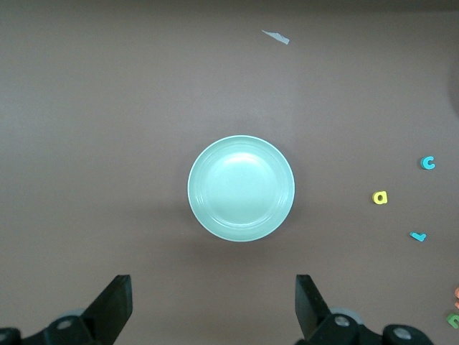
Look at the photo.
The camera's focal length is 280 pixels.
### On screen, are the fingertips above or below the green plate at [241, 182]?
below

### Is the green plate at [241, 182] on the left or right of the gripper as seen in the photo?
right

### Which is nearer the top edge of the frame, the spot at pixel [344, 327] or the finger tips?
the finger tips

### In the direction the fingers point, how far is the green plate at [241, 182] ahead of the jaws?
37.1 cm

